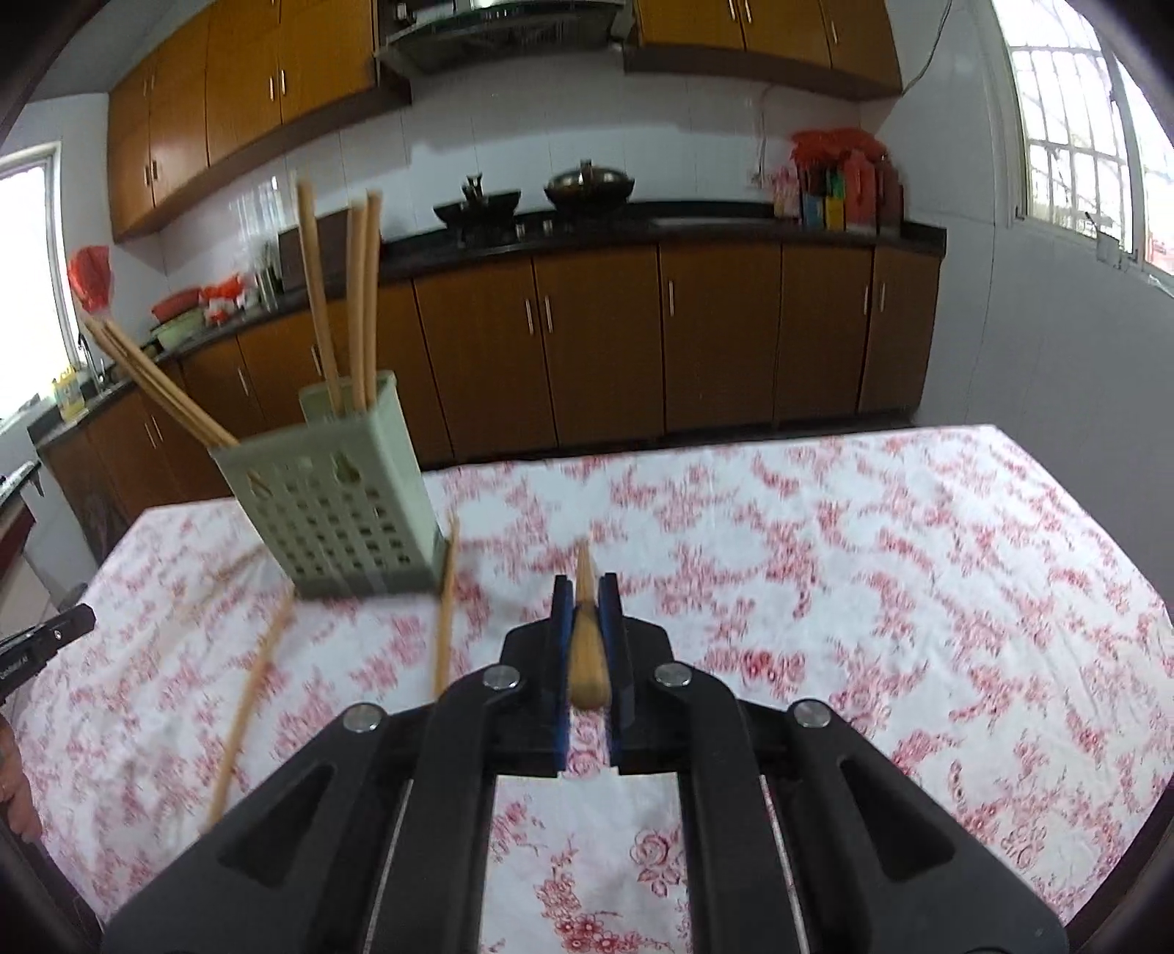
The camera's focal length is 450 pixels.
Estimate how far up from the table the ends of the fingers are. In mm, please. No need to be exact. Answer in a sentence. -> To bring its tips level with the table, the hand must descend 122 millimetres.
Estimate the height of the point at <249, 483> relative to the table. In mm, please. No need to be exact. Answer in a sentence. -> The point at <249, 483> is 112 millimetres above the table.
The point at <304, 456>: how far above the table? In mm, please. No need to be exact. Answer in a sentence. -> Measured up from the table, the point at <304, 456> is at 123 millimetres.
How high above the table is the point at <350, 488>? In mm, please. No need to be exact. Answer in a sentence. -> The point at <350, 488> is 95 millimetres above the table.
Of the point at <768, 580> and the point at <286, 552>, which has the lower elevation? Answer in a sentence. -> The one that's lower is the point at <768, 580>.
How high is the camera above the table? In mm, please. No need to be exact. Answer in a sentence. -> The lens's height over the table is 224 millimetres.
